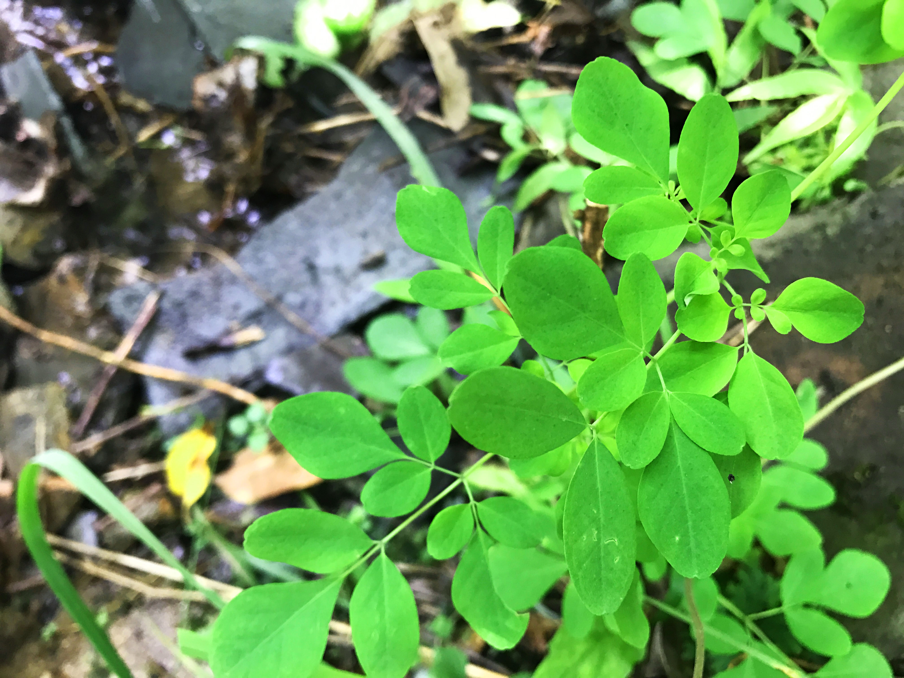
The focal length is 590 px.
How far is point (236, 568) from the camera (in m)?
0.133
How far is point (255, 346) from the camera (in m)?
0.152
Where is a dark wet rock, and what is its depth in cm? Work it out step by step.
Location: (297, 275)
Edges: (148, 381), (466, 155)
Apparent size = √((466 - 148)² + (381 - 155)²) = 390 px
Actual size ≈ 10.2 cm
Depth = focal length · actual size / apparent size = 590 · 10.2 / 390 = 15.4 cm
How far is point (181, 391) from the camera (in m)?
0.151
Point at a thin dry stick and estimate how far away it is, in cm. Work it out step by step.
Location: (270, 297)
Edges: (196, 243), (348, 357)
Apparent size = √((348 - 196)² + (357 - 243)²) = 190 px
Actual size ≈ 5.0 cm
Depth = focal length · actual size / apparent size = 590 · 5.0 / 190 = 15.5 cm
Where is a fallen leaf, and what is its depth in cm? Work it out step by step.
Location: (446, 68)
Edges: (430, 13), (463, 127)
Apparent size = √((463 - 430)² + (127 - 13)²) = 119 px
Actual size ≈ 2.9 cm
Depth = focal length · actual size / apparent size = 590 · 2.9 / 119 = 14.4 cm
